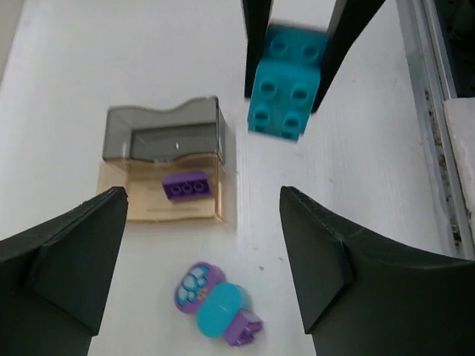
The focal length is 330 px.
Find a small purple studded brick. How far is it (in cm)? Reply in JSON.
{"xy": [183, 186], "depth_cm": 44.2}
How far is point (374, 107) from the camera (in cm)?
45.1
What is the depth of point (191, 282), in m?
0.395
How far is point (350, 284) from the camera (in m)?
0.074
